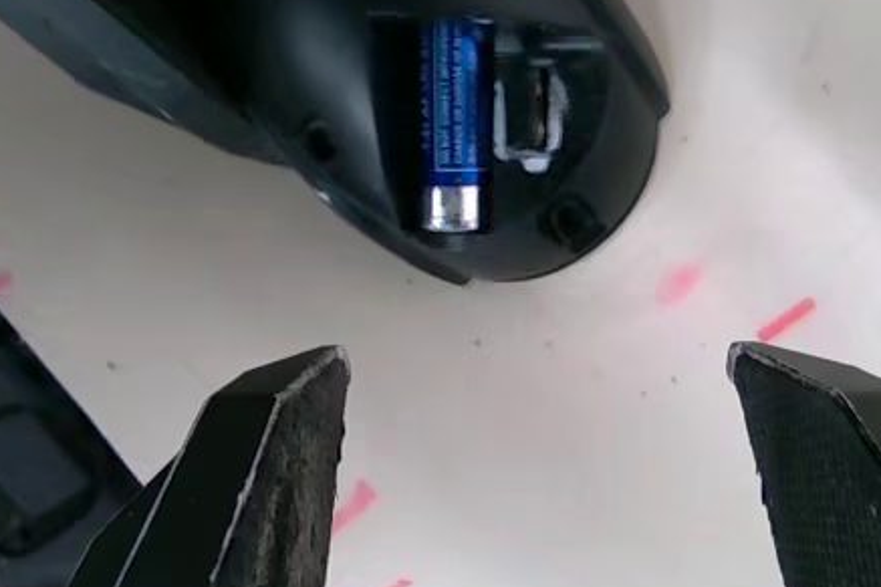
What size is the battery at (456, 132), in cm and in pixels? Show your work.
True size: about 3.5 cm
Opposite edges: (456, 21), (456, 232)
Apparent size = 232 - 21 = 211 px
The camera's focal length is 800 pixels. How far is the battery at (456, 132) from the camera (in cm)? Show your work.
Distance from the camera = focal length * true size / apparent size = 800 * 3.5 / 211 = 13.3 cm
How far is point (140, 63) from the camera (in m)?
0.127
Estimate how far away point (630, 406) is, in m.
0.161
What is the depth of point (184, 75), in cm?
13.0
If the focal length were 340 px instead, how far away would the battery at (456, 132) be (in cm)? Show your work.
Distance from the camera = focal length * true size / apparent size = 340 * 3.5 / 211 = 5.6 cm
